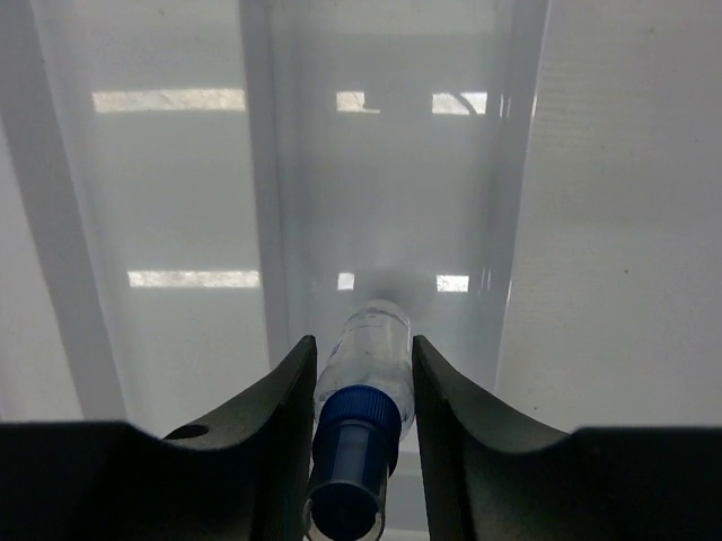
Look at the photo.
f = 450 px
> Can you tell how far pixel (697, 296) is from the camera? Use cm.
About 22.3 centimetres.
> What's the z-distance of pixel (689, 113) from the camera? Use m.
About 0.190 metres from the camera.
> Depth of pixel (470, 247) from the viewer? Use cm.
About 21.1 centimetres from the camera.
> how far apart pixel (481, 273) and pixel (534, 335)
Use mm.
I'd say 49 millimetres.
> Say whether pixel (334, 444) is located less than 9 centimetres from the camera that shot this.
No.
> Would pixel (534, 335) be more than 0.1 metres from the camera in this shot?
Yes.
